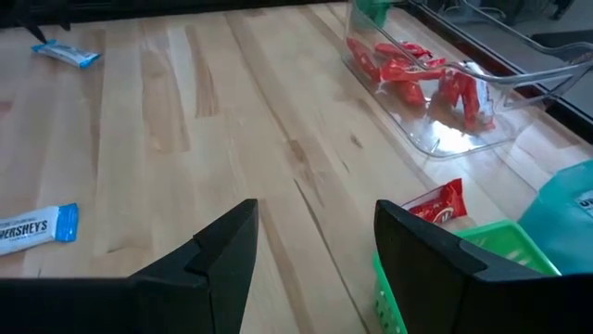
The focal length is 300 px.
[request] Along the viewing direction, how far away is pixel (336, 96) (cm)?
[reply] 38.8 cm
[request] the camera and pixel (258, 302) less than 8.8 cm apart?
[reply] no
[request] What's the distance to pixel (111, 263) from the camera position (cm)?
[reply] 22.6 cm
[request] Please compute the straight-line distance between pixel (319, 39) and pixel (111, 263). (in cm)
[reply] 42.0 cm
